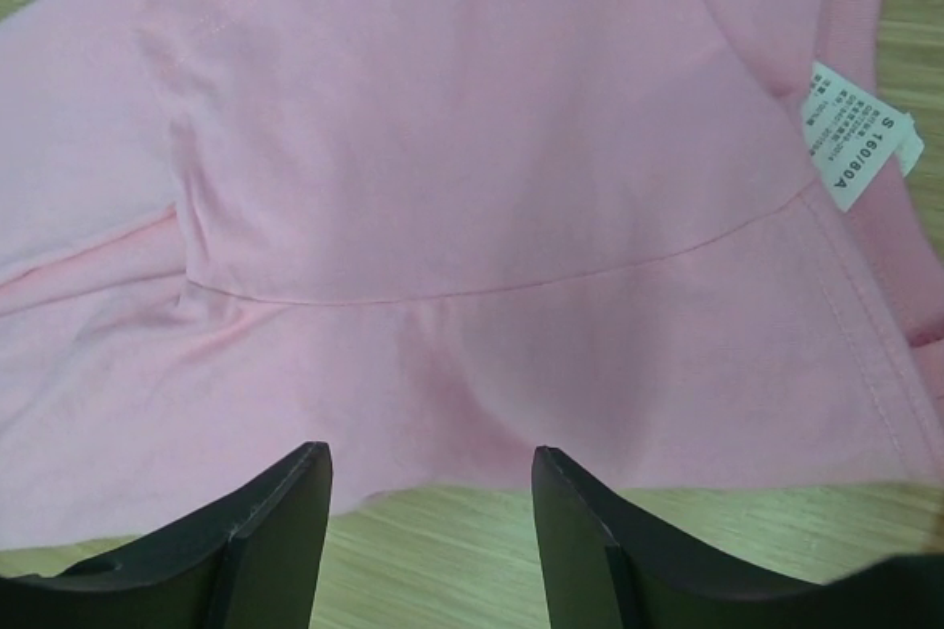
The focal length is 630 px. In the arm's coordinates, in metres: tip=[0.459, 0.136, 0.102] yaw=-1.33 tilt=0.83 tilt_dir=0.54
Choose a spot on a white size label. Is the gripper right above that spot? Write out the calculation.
White size label: at (856, 132)
Spot straight below the gripper: (503, 414)
Gap right in the picture ~ 0.106 m
Gap up in the picture ~ 0.089 m
Picture right, in the arm's axes = (cos(yaw), sin(yaw)) = (cos(-1.33), sin(-1.33)) = (0.238, -0.971)
Picture up, in the arm's axes = (-sin(yaw), cos(yaw)) = (0.971, 0.238)
Move = gap right * picture right + gap up * picture up = 0.106 * (0.238, -0.971) + 0.089 * (0.971, 0.238) = (0.112, -0.082) m
New position = tip + move = (0.459, 0.136) + (0.112, -0.082) = (0.571, 0.054) m
Distance to move = sqrt(0.112**2 + (-0.082)**2) = 0.139 m
Lined up (within 0.02 m)? 0.139 >= 0.02, so no
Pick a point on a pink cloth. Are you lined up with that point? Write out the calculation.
Pink cloth: at (434, 239)
Spot straight below the gripper: (503, 414)
Gap right in the picture ~ -0.026 m
Gap up in the picture ~ 0.063 m
Picture right, in the arm's axes = (cos(yaw), sin(yaw)) = (cos(-1.33), sin(-1.33)) = (0.238, -0.971)
Picture up, in the arm's axes = (-sin(yaw), cos(yaw)) = (0.971, 0.238)
Move = gap right * picture right + gap up * picture up = -0.026 * (0.238, -0.971) + 0.063 * (0.971, 0.238) = (0.055, 0.040) m
New position = tip + move = (0.459, 0.136) + (0.055, 0.040) = (0.514, 0.176) m
Distance to move = sqrt(0.055**2 + 0.040**2) = 0.068 m
Lined up (within 0.02 m)? 0.068 >= 0.02, so no
